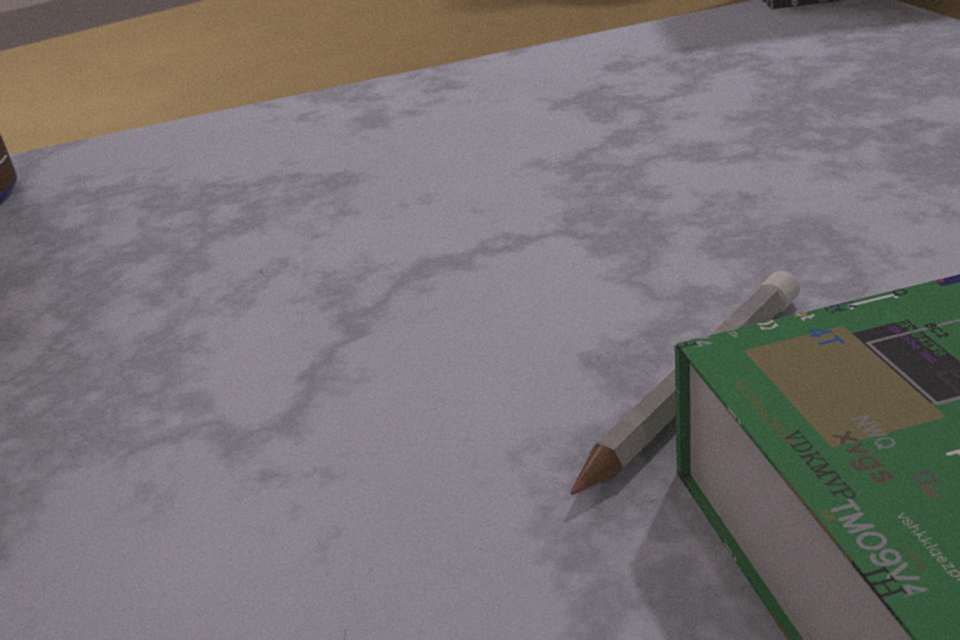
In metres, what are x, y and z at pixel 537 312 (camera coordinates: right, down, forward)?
(0.015, -0.002, 0.261)

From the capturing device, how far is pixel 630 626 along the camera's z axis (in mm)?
169

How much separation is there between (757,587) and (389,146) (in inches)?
9.86

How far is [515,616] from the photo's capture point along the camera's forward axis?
0.174m

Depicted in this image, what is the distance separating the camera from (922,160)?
0.312m

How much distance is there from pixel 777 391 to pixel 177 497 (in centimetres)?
12.9

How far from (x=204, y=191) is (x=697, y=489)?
9.30 inches

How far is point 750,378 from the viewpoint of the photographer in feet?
0.561

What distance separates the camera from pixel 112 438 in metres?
0.235

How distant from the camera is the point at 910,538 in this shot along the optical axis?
0.445 feet

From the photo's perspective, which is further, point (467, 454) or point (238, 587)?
point (467, 454)

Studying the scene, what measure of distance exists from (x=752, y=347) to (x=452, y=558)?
0.070 metres

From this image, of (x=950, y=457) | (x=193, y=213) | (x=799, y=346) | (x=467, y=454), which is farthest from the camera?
(x=193, y=213)

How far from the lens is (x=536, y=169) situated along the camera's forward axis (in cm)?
34.2

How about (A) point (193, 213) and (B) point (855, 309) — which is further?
(A) point (193, 213)

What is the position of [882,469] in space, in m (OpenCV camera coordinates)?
(0.061, 0.023, 0.148)

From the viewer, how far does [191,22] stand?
600 millimetres
